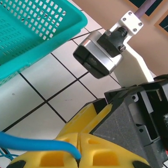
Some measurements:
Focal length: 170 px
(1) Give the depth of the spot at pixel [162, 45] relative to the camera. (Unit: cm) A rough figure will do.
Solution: 58 centimetres.
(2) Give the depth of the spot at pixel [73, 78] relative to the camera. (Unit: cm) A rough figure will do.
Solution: 37 centimetres.
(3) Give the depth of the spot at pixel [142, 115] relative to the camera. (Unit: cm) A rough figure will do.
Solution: 14 centimetres.
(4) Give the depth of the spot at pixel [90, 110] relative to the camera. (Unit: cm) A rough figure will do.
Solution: 18 centimetres.
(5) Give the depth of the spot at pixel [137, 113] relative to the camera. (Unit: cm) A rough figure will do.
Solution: 14 centimetres.
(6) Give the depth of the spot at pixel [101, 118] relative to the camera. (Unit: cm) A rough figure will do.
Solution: 13 centimetres.
